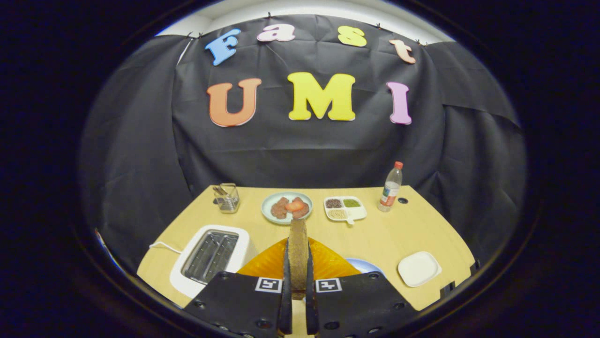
Prompt: Pixel 210,83 — depth?
Response: 599 mm.

Prompt: does pixel 199,128 sit closer to the lens than the orange plate @ 328,263 does
Response: No.

Prompt: Which of the tabletop @ 412,225 or the blue plate @ 368,266 is the shorter distance from the camera?
Response: The blue plate.

Prompt: Compute the depth of pixel 365,175 in camera coordinates.
Response: 851 mm.

Prompt: Length of the straight line joining the blue plate @ 368,266 and the tabletop @ 412,225?
Response: 303 mm.

